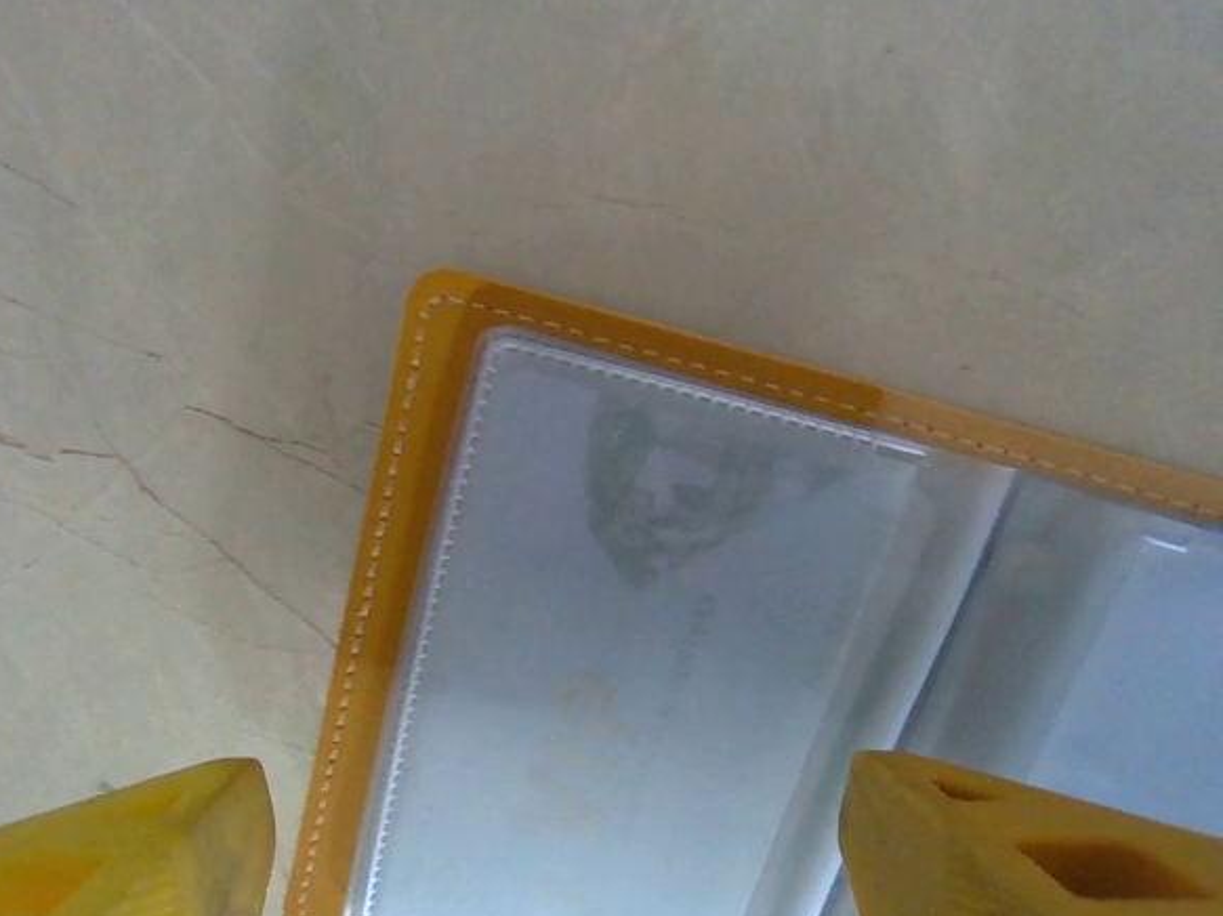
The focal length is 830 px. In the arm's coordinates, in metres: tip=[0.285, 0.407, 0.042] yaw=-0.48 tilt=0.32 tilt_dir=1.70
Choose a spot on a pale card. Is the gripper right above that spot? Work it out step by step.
Pale card: at (614, 688)
Going straight down, the gripper lands at: (579, 723)
Error right in the picture ≈ 0.005 m
Error up in the picture ≈ 0.006 m
Picture right, in the arm's axes = (cos(yaw), sin(yaw)) = (cos(-0.48), sin(-0.48)) = (0.887, -0.462)
Picture up, in the arm's axes = (-sin(yaw), cos(yaw)) = (0.462, 0.887)
Move = error right * picture right + error up * picture up = 0.005 * (0.887, -0.462) + 0.006 * (0.462, 0.887) = (0.007, 0.003) m
Target = tip + move = (0.285, 0.407) + (0.007, 0.003) = (0.292, 0.410) m
Length of the move = sqrt(0.007^2 + 0.003^2) = 0.008 m
Lined up (within 0.02 m)? 0.008 < 0.02, so yes
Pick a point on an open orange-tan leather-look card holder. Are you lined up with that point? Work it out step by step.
Open orange-tan leather-look card holder: at (372, 614)
Going straight down, the gripper lands at: (579, 723)
Error right in the picture ≈ -0.031 m
Error up in the picture ≈ 0.012 m
Picture right, in the arm's axes = (cos(yaw), sin(yaw)) = (cos(-0.48), sin(-0.48)) = (0.887, -0.462)
Picture up, in the arm's axes = (-sin(yaw), cos(yaw)) = (0.462, 0.887)
Move = error right * picture right + error up * picture up = -0.031 * (0.887, -0.462) + 0.012 * (0.462, 0.887) = (-0.022, 0.025) m
Target = tip + move = (0.285, 0.407) + (-0.022, 0.025) = (0.263, 0.432) m
Length of the move = sqrt((-0.022)^2 + 0.025^2) = 0.033 m
Lined up (within 0.02 m)? 0.033 >= 0.02, so no
